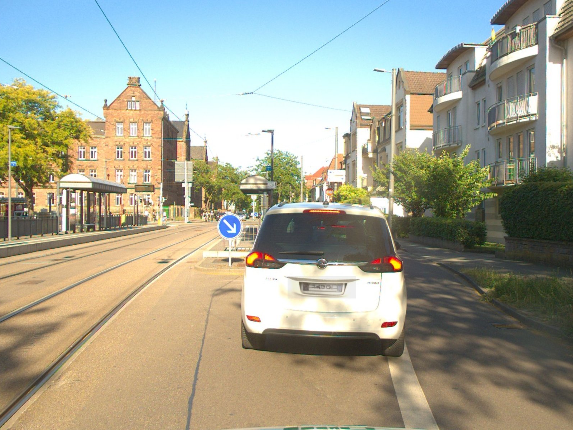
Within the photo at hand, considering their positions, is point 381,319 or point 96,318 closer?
point 381,319

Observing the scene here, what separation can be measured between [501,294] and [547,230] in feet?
22.1

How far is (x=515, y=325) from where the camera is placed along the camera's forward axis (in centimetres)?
848

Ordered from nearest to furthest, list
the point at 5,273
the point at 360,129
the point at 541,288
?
the point at 541,288, the point at 5,273, the point at 360,129

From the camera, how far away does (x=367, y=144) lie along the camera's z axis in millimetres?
63640

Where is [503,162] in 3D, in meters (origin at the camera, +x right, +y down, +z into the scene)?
(11.05, -2.56, 29.23)

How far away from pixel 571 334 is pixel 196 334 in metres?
4.88

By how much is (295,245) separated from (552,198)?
40.6ft

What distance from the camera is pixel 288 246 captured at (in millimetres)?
5894

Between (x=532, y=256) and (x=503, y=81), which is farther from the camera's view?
(x=503, y=81)

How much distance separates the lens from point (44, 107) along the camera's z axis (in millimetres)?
56641

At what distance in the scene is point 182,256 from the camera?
20152mm

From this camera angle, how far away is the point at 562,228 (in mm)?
15596

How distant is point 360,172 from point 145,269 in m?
53.1

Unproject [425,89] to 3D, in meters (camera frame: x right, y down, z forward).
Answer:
(12.16, -10.47, 50.11)

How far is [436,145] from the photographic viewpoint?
4027 centimetres

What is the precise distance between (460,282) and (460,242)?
10503 mm

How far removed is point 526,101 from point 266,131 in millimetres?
11852

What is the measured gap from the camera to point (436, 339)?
24.1 ft

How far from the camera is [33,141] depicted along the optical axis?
55.9 metres

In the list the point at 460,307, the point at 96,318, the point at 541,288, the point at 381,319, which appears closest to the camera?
the point at 381,319

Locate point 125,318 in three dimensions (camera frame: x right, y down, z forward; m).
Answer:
(-2.34, 1.43, 8.45)

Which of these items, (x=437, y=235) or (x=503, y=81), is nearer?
(x=437, y=235)
